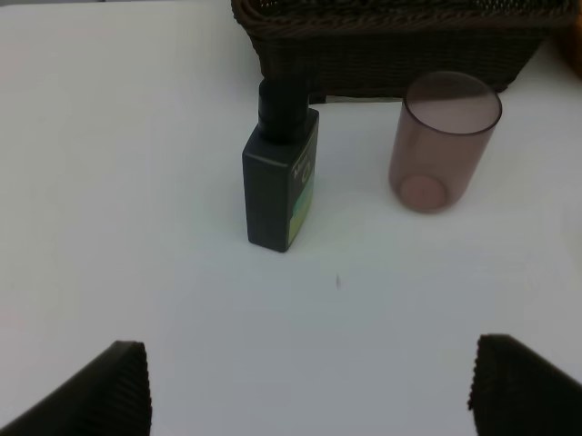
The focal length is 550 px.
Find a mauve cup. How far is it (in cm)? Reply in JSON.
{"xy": [442, 141], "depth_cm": 37.8}
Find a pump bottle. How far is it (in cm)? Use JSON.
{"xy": [279, 177], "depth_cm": 34.7}
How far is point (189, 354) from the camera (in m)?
0.37
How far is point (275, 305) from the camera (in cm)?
39.5
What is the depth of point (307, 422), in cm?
34.4
